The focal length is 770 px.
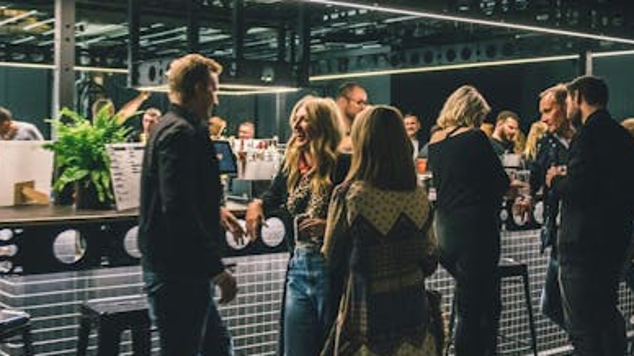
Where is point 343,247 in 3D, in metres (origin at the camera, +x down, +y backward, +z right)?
(0.24, -2.69, 0.09)

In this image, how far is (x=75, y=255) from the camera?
3400 millimetres

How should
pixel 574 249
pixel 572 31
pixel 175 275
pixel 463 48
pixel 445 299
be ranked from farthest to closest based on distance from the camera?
1. pixel 463 48
2. pixel 572 31
3. pixel 445 299
4. pixel 574 249
5. pixel 175 275

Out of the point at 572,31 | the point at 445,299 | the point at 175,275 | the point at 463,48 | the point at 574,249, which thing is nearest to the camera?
the point at 175,275

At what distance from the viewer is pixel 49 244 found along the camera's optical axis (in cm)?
330

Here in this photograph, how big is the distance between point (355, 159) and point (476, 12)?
333 cm

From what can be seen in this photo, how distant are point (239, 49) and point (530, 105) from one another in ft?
28.8

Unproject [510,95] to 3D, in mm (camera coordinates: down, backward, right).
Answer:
(-1646, -15310, 3842)

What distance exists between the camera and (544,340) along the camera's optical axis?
534cm

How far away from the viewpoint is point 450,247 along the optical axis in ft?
12.7

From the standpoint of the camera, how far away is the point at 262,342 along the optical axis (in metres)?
3.95

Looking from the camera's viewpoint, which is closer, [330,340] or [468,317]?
[330,340]

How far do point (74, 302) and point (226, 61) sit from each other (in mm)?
4843

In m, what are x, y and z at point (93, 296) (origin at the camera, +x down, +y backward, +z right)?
(0.54, -3.53, -1.03)

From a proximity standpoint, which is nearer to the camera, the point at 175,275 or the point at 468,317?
the point at 175,275

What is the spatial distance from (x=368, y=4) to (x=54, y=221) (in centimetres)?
270

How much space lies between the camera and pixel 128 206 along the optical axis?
3.62 metres

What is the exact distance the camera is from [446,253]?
3893 millimetres

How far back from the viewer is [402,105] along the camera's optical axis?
15.6 m

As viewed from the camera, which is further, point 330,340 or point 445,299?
point 445,299

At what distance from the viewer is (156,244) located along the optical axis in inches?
107

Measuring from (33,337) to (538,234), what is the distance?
3.37 meters

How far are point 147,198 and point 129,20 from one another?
229 inches
